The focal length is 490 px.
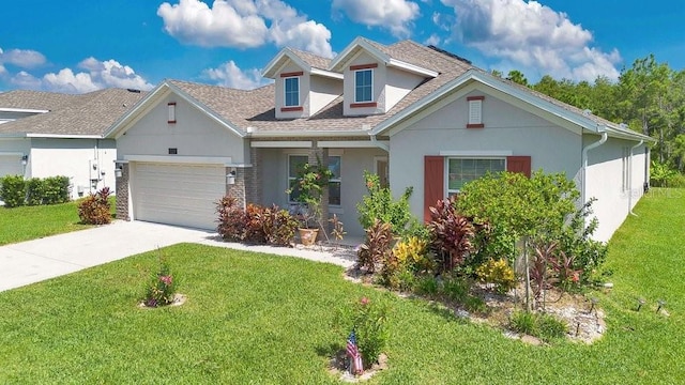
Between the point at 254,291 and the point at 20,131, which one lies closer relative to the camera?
the point at 254,291

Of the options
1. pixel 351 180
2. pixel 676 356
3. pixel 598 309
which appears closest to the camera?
pixel 676 356

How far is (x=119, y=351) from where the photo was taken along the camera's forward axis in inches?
292

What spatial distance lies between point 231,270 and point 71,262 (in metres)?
4.67

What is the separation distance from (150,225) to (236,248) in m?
6.00

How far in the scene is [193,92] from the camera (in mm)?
17094

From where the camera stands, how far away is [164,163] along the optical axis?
18.3 metres

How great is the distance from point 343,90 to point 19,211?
15967mm

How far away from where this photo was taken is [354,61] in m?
15.8

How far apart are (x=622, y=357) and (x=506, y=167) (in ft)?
17.1

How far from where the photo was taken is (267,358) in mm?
7133

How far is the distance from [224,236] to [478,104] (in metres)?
8.70

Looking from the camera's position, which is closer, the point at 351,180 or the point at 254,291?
the point at 254,291

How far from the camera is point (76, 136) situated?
25859 millimetres

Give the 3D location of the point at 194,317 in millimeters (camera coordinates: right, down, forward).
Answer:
(-2637, 2218, 8789)

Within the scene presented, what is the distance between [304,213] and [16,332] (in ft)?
28.0

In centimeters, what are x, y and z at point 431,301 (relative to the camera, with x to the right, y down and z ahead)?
(175, 212, 965)

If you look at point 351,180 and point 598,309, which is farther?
point 351,180

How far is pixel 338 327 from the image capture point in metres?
8.16

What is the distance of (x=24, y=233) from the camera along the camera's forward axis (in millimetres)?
16766

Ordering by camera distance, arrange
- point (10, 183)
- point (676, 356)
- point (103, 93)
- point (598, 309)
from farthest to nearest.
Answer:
1. point (103, 93)
2. point (10, 183)
3. point (598, 309)
4. point (676, 356)

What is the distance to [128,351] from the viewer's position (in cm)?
742

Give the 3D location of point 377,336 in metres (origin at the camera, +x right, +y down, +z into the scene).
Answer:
(0.48, 2.00, 6.86)
